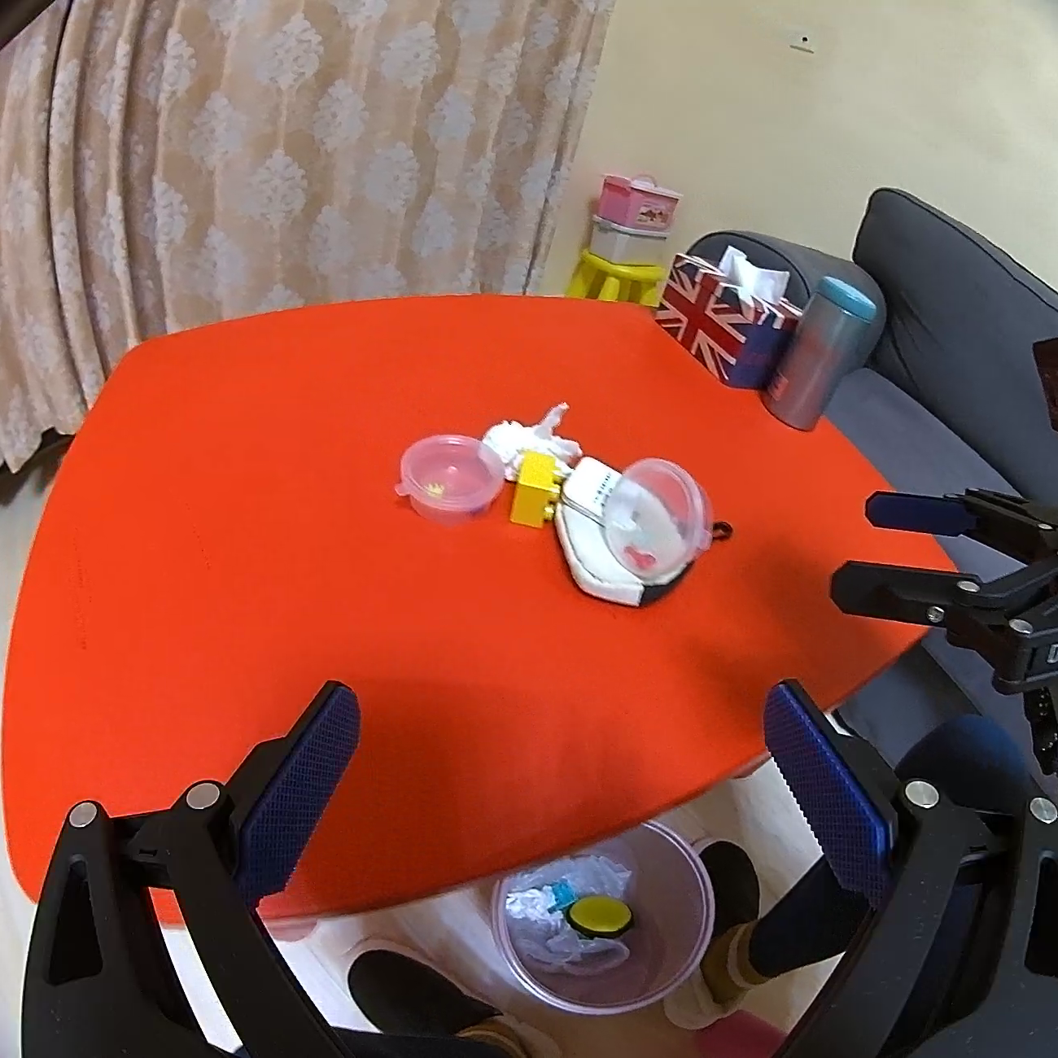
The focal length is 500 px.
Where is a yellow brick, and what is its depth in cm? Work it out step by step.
Pixel: (535, 499)
Opposite edges: (527, 525), (544, 454)
Size in pixels = sqrt((544 - 527)**2 + (525 - 454)**2) = 73 px
Actual size ~ 4.3 cm
Depth = focal length * actual size / size in pixels = 500 * 4.3 / 73 = 29.5 cm
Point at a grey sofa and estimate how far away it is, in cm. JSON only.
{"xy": [964, 326], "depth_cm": 69.4}
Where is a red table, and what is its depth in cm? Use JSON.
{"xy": [232, 570], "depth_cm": 22.4}
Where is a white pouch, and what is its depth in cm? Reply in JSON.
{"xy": [606, 570], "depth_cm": 26.2}
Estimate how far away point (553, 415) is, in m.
0.287
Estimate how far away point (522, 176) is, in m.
1.072
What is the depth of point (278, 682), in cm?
19.4
